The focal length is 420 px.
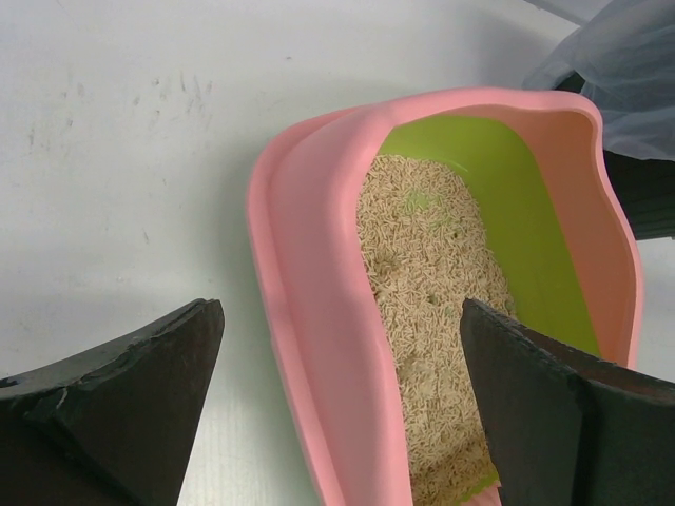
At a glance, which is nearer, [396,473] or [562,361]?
[562,361]

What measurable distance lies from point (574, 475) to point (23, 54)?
37.6 cm

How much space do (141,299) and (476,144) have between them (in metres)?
0.305

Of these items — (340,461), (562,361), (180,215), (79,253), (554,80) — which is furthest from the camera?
(554,80)

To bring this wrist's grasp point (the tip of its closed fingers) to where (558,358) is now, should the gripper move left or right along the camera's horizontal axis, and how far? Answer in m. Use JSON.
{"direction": "right", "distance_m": 0.047}

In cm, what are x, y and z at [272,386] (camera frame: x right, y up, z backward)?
(-5.0, -9.8, -31.4)

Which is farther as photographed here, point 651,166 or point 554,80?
point 554,80

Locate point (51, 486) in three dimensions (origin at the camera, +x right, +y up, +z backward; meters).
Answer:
(-0.048, -0.038, -0.068)

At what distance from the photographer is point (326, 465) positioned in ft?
0.778

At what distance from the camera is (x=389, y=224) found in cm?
37.2

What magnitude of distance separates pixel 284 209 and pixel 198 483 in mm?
200

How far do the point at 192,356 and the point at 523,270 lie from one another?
0.357m

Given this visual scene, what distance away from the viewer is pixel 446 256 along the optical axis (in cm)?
39.7

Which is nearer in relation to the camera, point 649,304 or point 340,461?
point 340,461

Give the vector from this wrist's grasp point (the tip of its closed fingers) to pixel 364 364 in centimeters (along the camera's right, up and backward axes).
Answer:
(1.3, -3.4, -5.2)

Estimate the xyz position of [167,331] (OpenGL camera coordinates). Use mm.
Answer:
(-44, -19, -107)

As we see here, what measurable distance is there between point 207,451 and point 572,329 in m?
0.320

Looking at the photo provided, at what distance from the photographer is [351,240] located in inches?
7.98

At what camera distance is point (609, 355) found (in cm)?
33.5

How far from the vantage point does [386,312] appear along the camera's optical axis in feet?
1.097

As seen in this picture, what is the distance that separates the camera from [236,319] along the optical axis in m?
0.312

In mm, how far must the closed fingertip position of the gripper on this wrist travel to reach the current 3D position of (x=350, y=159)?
81

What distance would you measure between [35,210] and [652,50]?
45.5 centimetres

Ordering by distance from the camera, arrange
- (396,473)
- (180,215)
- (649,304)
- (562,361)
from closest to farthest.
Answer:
(562,361) < (396,473) < (180,215) < (649,304)

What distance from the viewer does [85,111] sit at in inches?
11.47

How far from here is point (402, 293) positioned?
347mm

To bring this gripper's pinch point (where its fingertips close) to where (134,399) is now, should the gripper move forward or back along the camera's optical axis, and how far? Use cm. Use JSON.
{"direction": "back", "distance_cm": 6.0}
